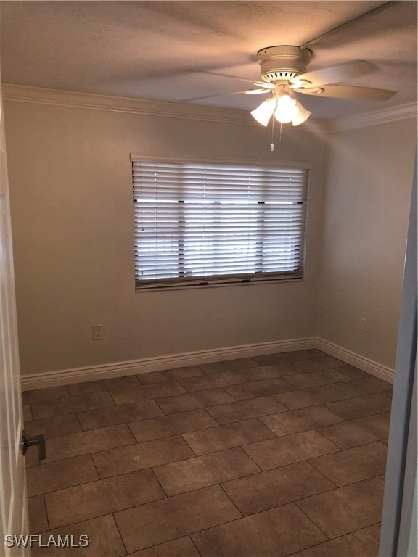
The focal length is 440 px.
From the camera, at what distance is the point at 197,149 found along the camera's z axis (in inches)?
159

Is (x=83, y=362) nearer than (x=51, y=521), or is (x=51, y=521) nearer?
(x=51, y=521)

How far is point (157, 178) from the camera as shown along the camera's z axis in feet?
12.9

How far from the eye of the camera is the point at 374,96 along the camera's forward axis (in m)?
2.39

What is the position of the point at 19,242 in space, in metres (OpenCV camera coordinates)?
(-1.52, -0.29, 3.52)

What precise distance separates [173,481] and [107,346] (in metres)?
1.69

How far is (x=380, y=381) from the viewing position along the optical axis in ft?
13.3

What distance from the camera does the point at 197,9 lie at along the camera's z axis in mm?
1867

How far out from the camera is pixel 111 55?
8.23 feet

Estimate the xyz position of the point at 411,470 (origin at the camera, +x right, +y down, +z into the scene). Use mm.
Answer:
(330, 312, 711)

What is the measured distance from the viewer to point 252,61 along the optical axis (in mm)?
2549

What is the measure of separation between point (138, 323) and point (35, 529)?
6.84 ft

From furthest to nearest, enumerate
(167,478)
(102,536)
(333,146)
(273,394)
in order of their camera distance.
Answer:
(333,146), (273,394), (167,478), (102,536)

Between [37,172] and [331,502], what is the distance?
10.2ft

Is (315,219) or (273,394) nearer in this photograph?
(273,394)

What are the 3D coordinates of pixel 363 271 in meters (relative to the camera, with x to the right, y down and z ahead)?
(1.50, -0.07, 4.25)

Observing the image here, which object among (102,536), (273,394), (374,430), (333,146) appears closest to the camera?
(102,536)

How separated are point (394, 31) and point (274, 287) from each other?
112 inches

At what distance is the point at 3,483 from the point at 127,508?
1.74 m

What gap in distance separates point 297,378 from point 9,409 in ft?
11.1

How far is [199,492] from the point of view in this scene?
8.11ft

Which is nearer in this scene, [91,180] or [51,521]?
[51,521]

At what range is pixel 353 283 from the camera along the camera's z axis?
4.38 m
